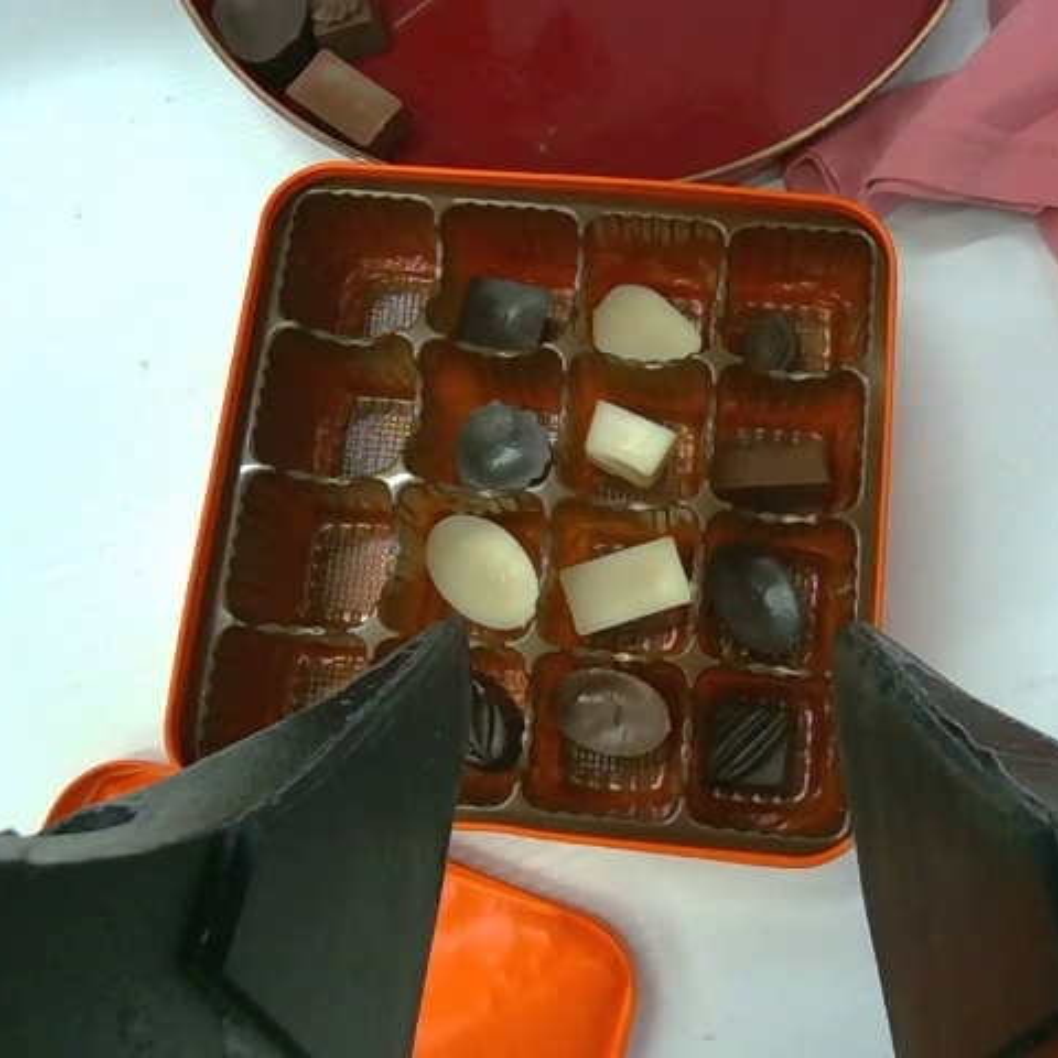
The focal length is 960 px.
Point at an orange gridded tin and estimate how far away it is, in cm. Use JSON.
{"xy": [362, 384], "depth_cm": 30.4}
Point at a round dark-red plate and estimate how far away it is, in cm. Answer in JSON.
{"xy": [673, 89], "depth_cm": 33.5}
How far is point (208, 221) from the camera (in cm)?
33.4
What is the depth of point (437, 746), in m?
0.125
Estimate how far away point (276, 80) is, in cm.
32.5
